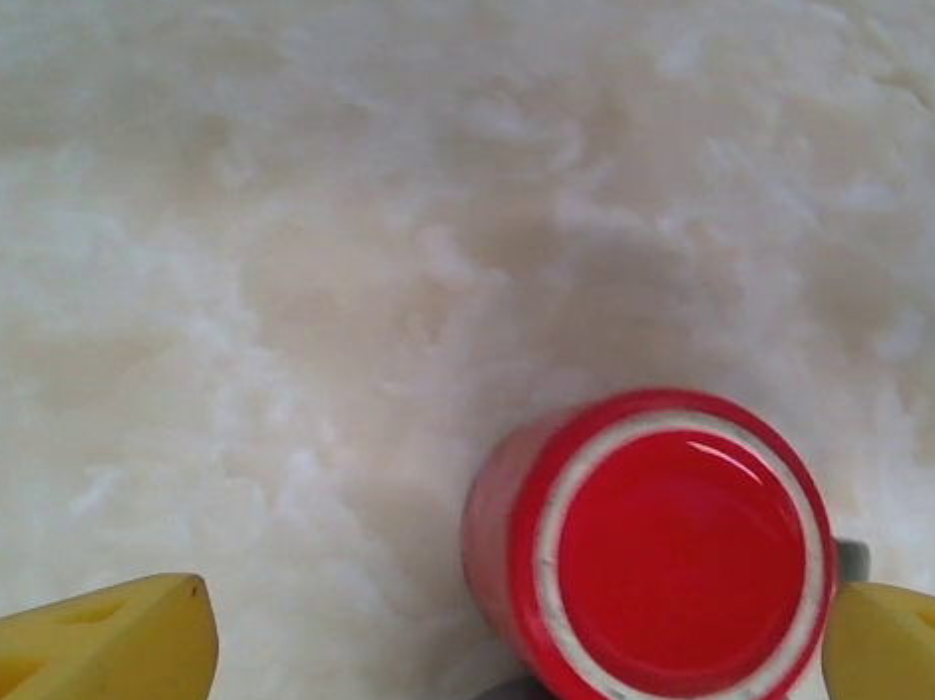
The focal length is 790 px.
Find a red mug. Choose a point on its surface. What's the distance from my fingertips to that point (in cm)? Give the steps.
Where the fingertips would meet: pixel (520, 618), depth ≈ 9.4 cm
Red mug: pixel (649, 555), depth ≈ 18.1 cm
Ahead = object depth - fingertip depth = 18.1 - 9.4 = 8.7 cm
Right of the fingertips ≈ 3.1 cm
Down from the fingertips ≈ 1.7 cm
Distance = √(ahead² + right² + down²) = √(8.7² + 3.1² + 1.7²) = 9.4 cm
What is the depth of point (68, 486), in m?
0.243
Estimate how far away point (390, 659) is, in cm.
24.7
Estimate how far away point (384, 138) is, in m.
0.281
